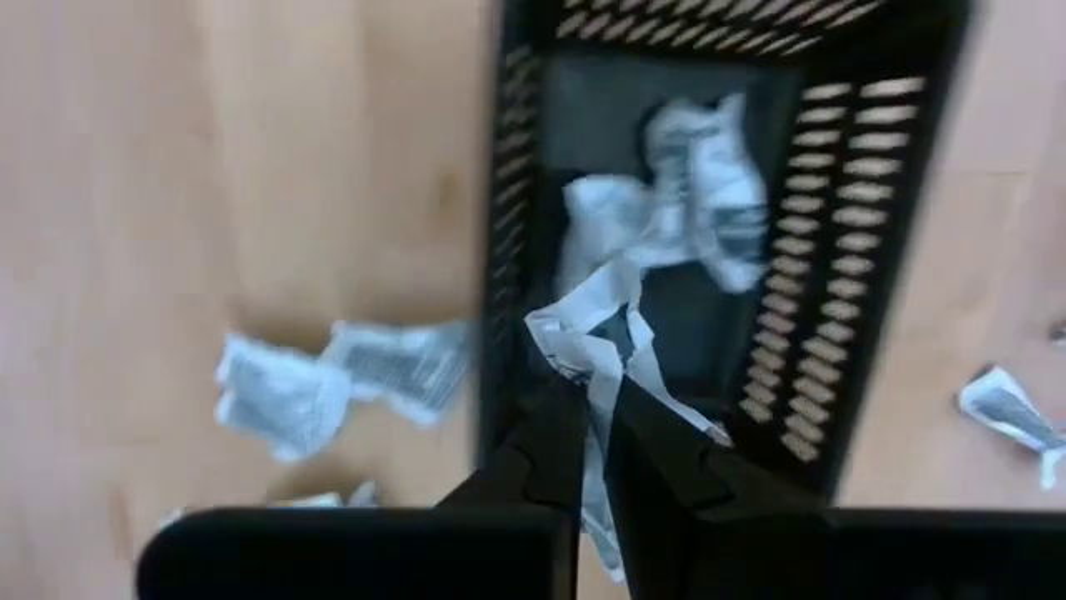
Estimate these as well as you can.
> What would you say the width of the white packet near x=283, y=402 is?
1. 8 inches
2. 4 inches
3. 2 inches
3. 2 inches
> Give the depth of the white packet near x=283, y=402 relative to the camera.
1. 15 inches
2. 68 inches
3. 32 inches
4. 7 inches
4. 7 inches
